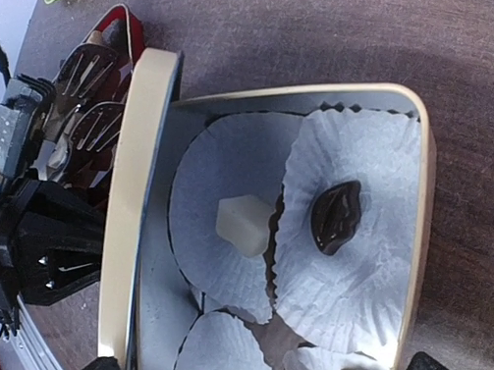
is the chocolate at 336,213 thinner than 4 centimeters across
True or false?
true
